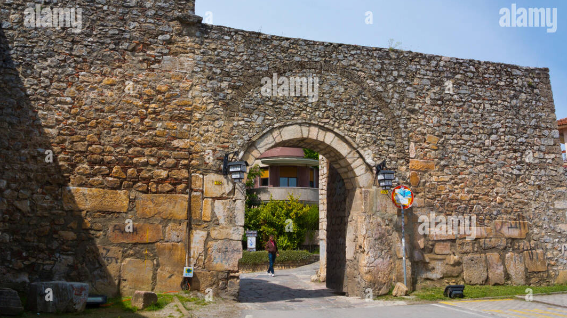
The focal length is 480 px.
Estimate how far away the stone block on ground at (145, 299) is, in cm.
679.7
